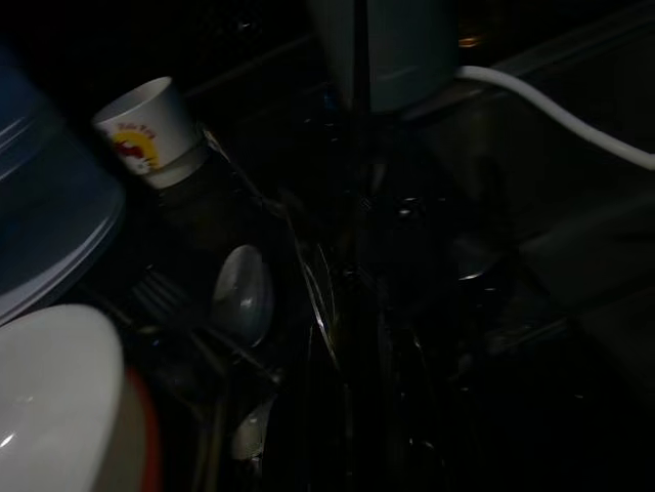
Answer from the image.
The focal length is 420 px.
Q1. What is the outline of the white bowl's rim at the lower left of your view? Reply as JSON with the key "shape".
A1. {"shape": "round"}

Q2. Does the spoon @ 243,291 or the surface at 255,417 sit farther from the camera? Tell me briefly.
A2. The spoon @ 243,291 is further.

Q3. When you look at this picture and think about how far things are from the camera, which would you say is nearer, the surface at 19,434 or the surface at 169,181? Tell me briefly.
A3. It looks like the surface at 19,434 is nearer.

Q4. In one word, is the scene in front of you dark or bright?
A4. Dark

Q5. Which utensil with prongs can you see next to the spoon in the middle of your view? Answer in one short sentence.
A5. A fork is next to the spoon.

